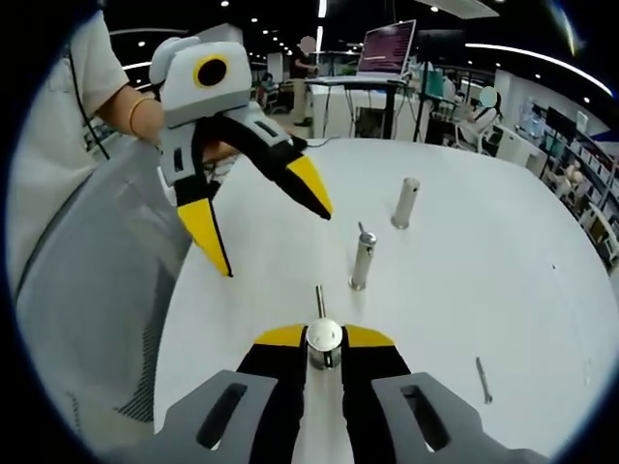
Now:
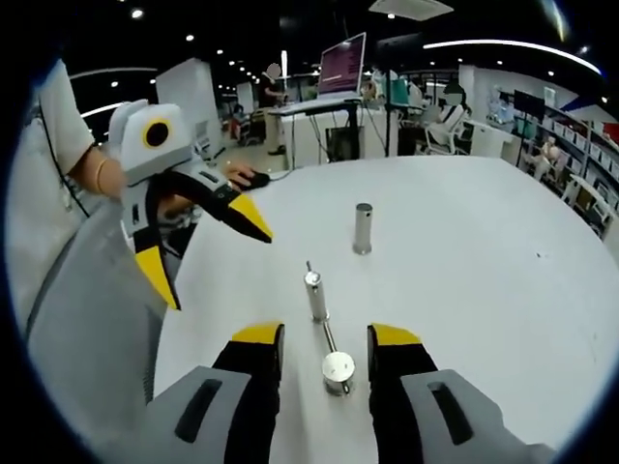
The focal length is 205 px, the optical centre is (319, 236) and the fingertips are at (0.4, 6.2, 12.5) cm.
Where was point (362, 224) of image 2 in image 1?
[407, 198]
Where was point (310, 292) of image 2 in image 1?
[363, 253]
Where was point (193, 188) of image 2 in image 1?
[247, 139]
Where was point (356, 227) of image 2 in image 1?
[399, 200]
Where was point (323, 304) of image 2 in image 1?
[367, 269]
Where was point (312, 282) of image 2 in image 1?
[367, 243]
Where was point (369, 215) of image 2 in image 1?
[416, 190]
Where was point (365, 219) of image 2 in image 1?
[410, 194]
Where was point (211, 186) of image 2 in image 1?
[268, 139]
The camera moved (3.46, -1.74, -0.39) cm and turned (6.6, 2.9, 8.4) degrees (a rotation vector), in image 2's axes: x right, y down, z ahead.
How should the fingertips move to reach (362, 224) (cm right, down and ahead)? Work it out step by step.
Match in image 1: (407, 198)
Lens distortion: too large to triangulate
Depth ≈ 23.4 cm
Right of the camera = (x − centre x) × depth ÷ focal length = (362 − 319) × 23.4 ÷ 205 = 4.9 cm
Down from the camera = (y − centre y) × depth ÷ focal length = (224 − 236) × 23.4 ÷ 205 = -1.4 cm
From the fingertips = (right, down, depth) − fingertips = (4.9, -1.4, 23.4) − (0.4, 6.2, 12.5) = (4.5, -7.6, 10.9) cm
Would closing now pinch that exact spot? no
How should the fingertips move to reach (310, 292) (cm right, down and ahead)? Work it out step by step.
Match in image 1: (363, 253)
Lens distortion: small
With the camera's turn undone = (363, 253) rotated by (-6.6, -2.9, -8.4) degrees = (357, 271)
Disparity in x = 357 − 310 = 47 px
Pixels from centre = 357 − 319 = 38 px
Depth = (focal length × move right − pixels from centre × move ahead) ÷ disparity = (205 × 3.46 − 38 × (-0.39)) ÷ 47 = (709.3 − (-14.82)) ÷ 47 = 724.12 ÷ 47 = 15.4 cm
Right of the camera = (x − centre x) × depth ÷ focal length = (310 − 319) × 15.4 ÷ 205 = -0.7 cm
Down from the camera = (y − centre y) × depth ÷ focal length = (292 − 236) × 15.4 ÷ 205 = 4.2 cm
From the fingertips = (right, down, depth) − fingertips = (-0.7, 4.2, 15.4) − (0.4, 6.2, 12.5) = (-1.1, -2.0, 2.9) cm
Would closing now pinch that exact spot? no
